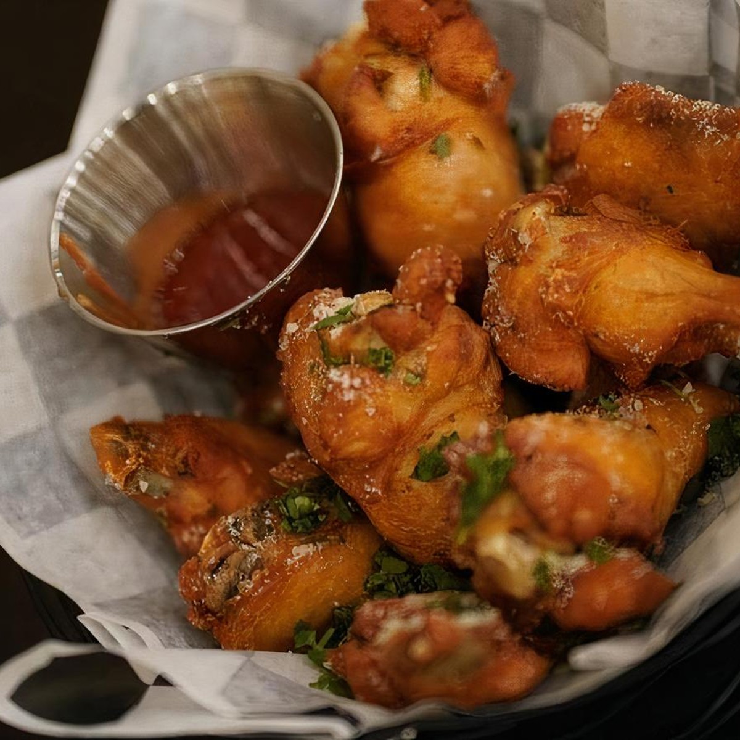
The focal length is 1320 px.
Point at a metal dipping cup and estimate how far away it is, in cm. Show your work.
Position in the image: (195, 163)
Edges: (59, 292), (332, 115)
Size in pixels = √((332 - 59)² + (292 - 115)²) = 325 px
Real size ≈ 6.9 cm
Distance = focal length · real size / size in pixels = 1320 · 6.9 / 325 = 28.0 cm
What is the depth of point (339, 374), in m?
0.217
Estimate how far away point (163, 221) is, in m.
0.288
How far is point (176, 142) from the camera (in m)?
0.288
